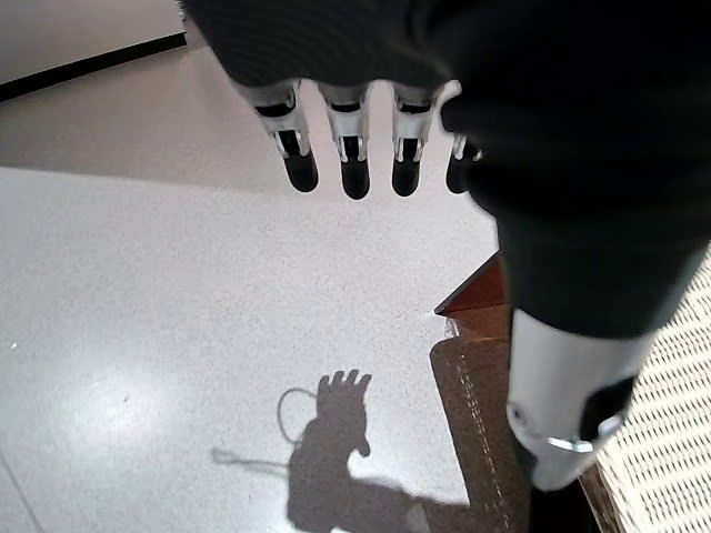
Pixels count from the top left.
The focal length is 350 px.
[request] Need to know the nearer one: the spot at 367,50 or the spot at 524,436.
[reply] The spot at 367,50.
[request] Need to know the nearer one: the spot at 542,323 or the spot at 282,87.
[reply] The spot at 542,323.
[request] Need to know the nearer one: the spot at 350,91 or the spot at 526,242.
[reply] The spot at 526,242.
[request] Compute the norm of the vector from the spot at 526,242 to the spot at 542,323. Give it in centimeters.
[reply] 2.0 centimetres.
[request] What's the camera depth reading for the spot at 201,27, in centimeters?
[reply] 6.8 centimetres.
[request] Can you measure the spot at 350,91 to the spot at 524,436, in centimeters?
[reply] 13.4 centimetres.
